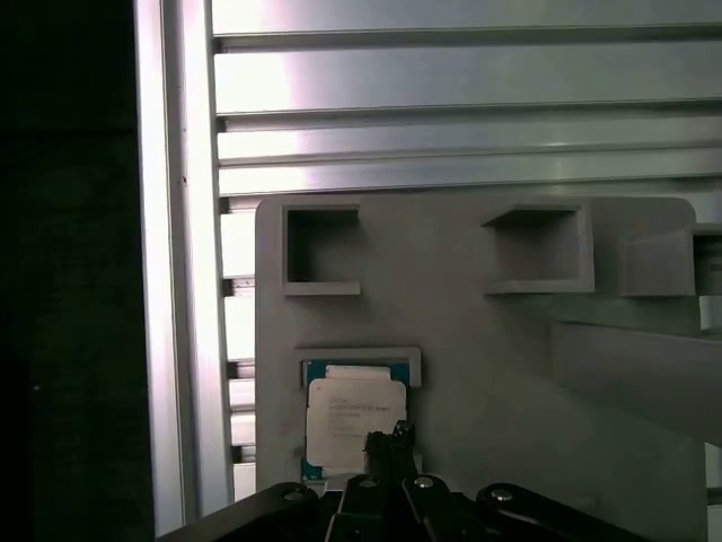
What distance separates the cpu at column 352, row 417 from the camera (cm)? 19.4 centimetres
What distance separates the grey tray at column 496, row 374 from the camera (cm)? 21.3 centimetres
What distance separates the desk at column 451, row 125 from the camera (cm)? 22.4 centimetres
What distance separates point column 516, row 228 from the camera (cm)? 21.5 centimetres
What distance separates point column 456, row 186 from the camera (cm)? 22.3 centimetres
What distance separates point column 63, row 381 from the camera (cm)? 101.1 centimetres
